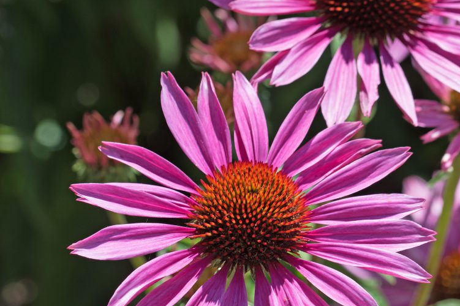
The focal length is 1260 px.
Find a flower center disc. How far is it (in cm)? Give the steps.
Position in the image: (250, 215)
Opposite edges: (192, 208), (307, 221)
Span in the image = √((307 - 192)² + (221 - 208)²) = 116 px
True span ≈ 3.2 cm
Depth = focal length · true span / span in the image = 1260 · 3.2 / 116 = 34.8 cm
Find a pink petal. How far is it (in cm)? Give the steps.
Position in the image: (129, 241)
Opposite edges: (69, 248), (194, 231)
Span in the image = √((194 - 69)² + (248 - 231)²) = 126 px
True span ≈ 3.3 cm
Depth = focal length · true span / span in the image = 1260 · 3.3 / 126 = 33.0 cm
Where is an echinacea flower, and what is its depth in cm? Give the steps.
Position in the image: (255, 230)
Opposite edges: (72, 245), (431, 237)
Span in the image = √((431 - 72)² + (245 - 237)²) = 359 px
True span ≈ 9.7 cm
Depth = focal length · true span / span in the image = 1260 · 9.7 / 359 = 34.0 cm
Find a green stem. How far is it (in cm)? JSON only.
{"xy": [433, 257], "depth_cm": 40.4}
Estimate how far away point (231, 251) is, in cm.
33.9
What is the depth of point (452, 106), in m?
0.388
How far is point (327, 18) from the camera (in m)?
0.380
